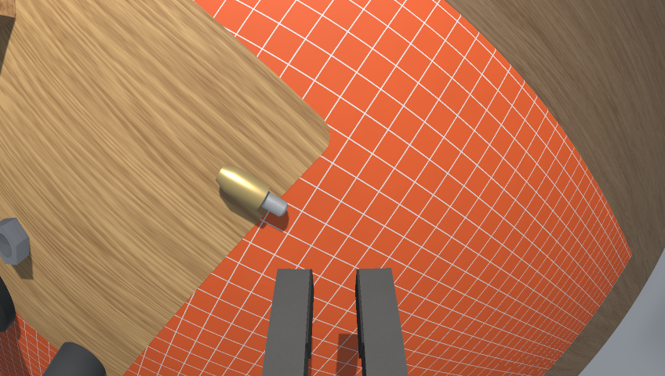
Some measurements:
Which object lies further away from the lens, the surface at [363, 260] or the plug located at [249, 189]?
the surface at [363, 260]
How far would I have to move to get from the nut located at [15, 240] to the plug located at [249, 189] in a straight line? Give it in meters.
0.194 m
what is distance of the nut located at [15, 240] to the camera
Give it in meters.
0.131 m
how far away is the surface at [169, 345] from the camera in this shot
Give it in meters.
0.189 m
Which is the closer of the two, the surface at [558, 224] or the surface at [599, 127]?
the surface at [558, 224]
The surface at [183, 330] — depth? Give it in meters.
0.187 m
